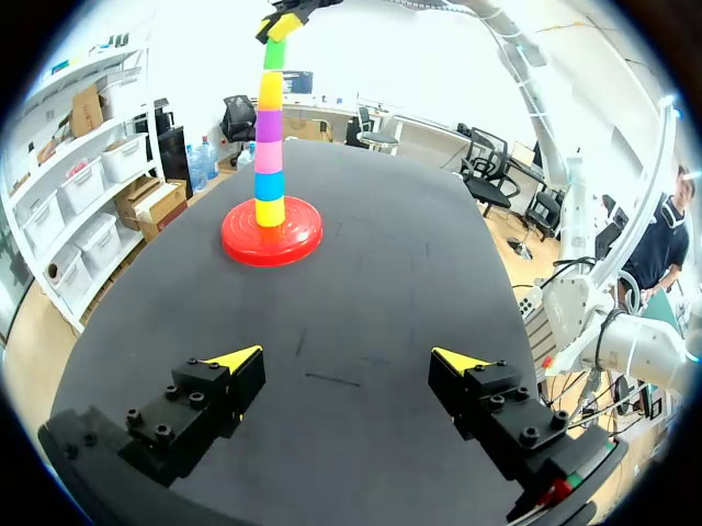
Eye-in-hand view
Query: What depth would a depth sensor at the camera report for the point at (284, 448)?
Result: The distance between the camera and the point at (284, 448) comes out to 15.5 centimetres.
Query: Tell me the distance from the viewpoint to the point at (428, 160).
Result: The point at (428, 160) is at a depth of 243.8 centimetres.
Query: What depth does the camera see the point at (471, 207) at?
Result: The distance from the camera to the point at (471, 207) is 60.7 centimetres.
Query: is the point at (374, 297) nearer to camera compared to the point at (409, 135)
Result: Yes.
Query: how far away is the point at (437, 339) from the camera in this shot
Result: The distance between the camera and the point at (437, 339) comes out to 27.0 centimetres.
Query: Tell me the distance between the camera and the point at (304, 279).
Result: From the viewpoint of this photo, the point at (304, 279) is 31.0 centimetres away.
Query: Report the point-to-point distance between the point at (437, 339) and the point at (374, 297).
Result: The straight-line distance between the point at (437, 339) and the point at (374, 297) is 9.9 centimetres.
